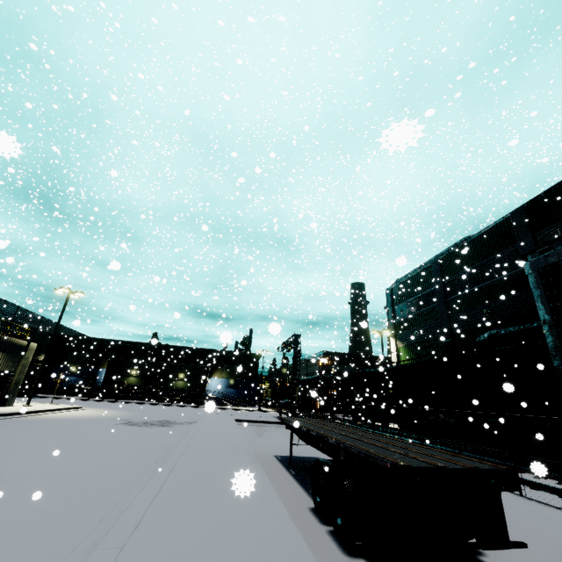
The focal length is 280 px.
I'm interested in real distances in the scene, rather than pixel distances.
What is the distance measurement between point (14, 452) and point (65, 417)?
12.6 meters

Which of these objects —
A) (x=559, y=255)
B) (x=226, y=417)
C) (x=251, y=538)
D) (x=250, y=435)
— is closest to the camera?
(x=559, y=255)

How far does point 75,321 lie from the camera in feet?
23.2

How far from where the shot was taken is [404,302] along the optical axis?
30.6 m

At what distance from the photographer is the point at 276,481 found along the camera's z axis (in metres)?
8.88

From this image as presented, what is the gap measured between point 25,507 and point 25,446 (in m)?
6.88

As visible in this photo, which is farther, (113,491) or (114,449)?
(114,449)

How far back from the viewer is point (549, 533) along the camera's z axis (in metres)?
5.94

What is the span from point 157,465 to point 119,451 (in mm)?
2979

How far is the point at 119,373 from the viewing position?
48.2 meters

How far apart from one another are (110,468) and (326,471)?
6408mm

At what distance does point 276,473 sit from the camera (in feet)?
32.2

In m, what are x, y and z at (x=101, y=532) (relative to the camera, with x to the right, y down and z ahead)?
(-2.84, 3.98, 4.44)

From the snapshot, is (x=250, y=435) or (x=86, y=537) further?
(x=250, y=435)

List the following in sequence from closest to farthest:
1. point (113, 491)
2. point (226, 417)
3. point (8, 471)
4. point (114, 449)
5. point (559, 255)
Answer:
point (559, 255) < point (113, 491) < point (8, 471) < point (114, 449) < point (226, 417)

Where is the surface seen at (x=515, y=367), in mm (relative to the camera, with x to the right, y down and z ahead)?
(10776, 3968, 12891)

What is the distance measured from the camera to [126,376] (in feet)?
159

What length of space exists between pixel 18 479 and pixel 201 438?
23.6 feet

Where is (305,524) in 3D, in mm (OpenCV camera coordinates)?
(511, 5156, 5945)

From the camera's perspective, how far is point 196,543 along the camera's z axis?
3.92m

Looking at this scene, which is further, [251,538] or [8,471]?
[8,471]

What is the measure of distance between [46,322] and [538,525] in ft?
268

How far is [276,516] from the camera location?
16.5ft
